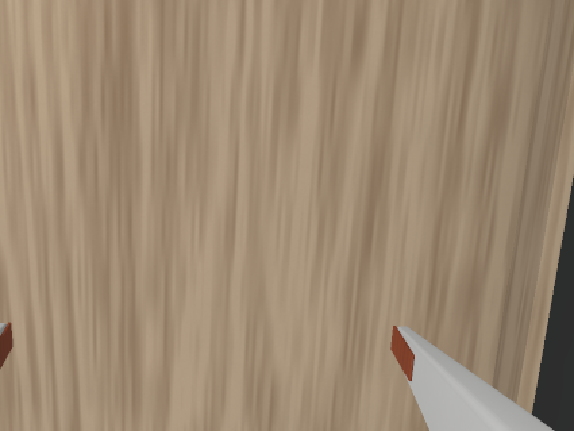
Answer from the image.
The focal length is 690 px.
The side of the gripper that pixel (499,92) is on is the right.
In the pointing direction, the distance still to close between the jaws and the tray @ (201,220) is 8.7cm.
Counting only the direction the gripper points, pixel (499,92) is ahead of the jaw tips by 8.8cm.
